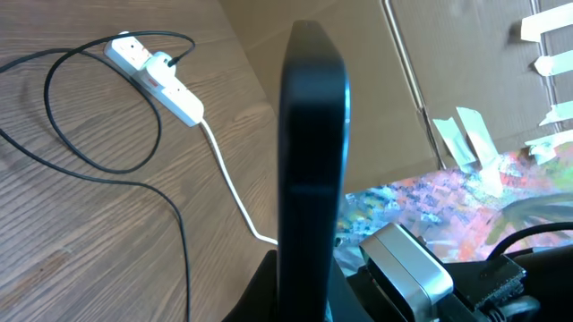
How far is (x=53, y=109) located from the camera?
38.8cm

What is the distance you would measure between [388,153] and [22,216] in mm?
915

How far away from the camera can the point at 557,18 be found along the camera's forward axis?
0.73 m

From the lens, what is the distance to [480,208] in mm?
992

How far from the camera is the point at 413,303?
0.12 m

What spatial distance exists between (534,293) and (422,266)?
89mm

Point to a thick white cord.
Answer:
(229, 182)

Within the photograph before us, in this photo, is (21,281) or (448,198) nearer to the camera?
(21,281)

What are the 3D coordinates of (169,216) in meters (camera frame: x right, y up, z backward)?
(-0.203, -0.094, -0.500)

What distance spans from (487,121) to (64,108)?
1.02 metres

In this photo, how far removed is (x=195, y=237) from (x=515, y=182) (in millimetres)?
984

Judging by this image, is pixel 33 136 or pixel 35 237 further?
pixel 33 136

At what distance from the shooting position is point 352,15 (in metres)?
0.84

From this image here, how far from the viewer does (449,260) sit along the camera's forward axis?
1.10 meters

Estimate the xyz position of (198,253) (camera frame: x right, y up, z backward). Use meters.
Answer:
(-0.163, -0.169, -0.531)

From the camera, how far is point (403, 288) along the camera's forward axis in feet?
0.43

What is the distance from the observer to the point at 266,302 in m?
0.06

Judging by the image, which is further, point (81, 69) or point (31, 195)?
point (81, 69)
